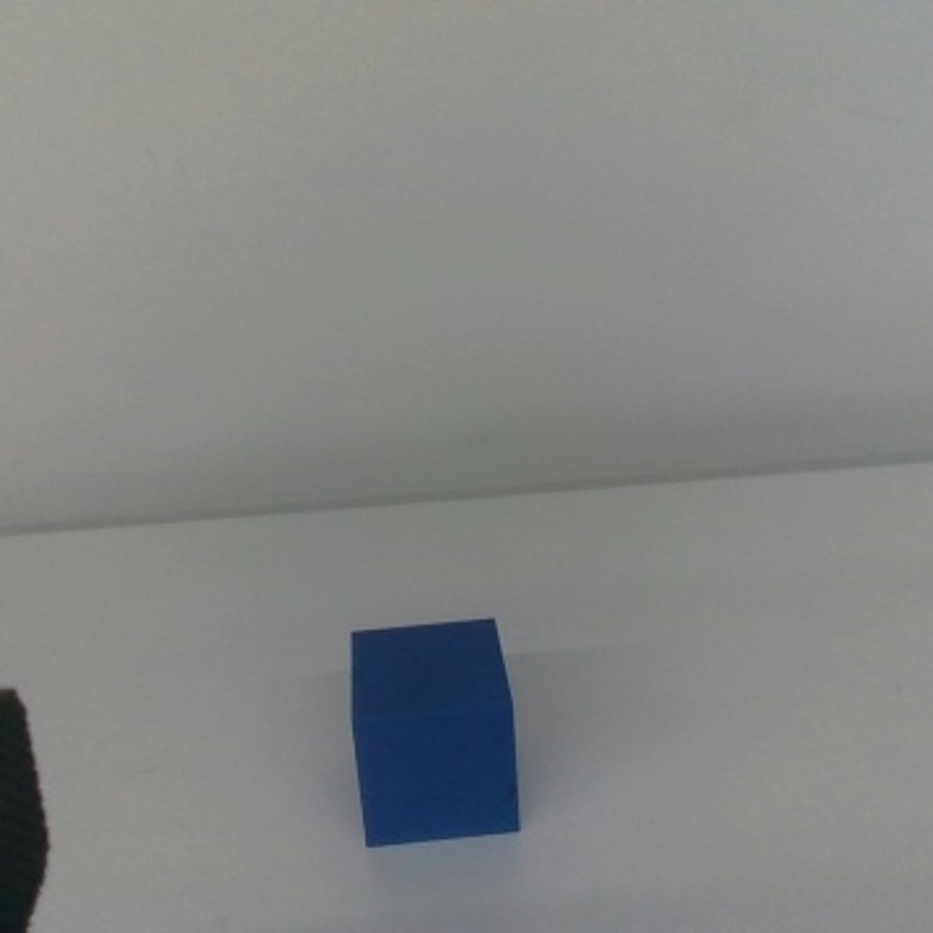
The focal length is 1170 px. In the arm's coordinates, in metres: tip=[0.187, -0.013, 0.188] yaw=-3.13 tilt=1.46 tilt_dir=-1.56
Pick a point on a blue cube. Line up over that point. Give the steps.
Blue cube: pixel (436, 732)
Where the gripper would land: below the picture
Gap right in the picture ≈ -0.010 m
Gap up in the picture ≈ 0.187 m
Picture right, in the arm's axes = (cos(yaw), sin(yaw)) = (cos(-3.13), sin(-3.13)) = (-1.000, -0.012)
Picture up, in the arm's axes = (-sin(yaw), cos(yaw)) = (0.012, -1.000)
Move = gap right × picture right + gap up × picture up = -0.010 × (-1.000, -0.012) + 0.187 × (0.012, -1.000) = (0.012, -0.187) m
New position = tip + move = (0.187, -0.013) + (0.012, -0.187) = (0.199, -0.200) m
Length of the move = √(0.012² + (-0.187)²) = 0.187 m
Lined up before the move (within 0.02 m)? 0.187 ≥ 0.02, so no
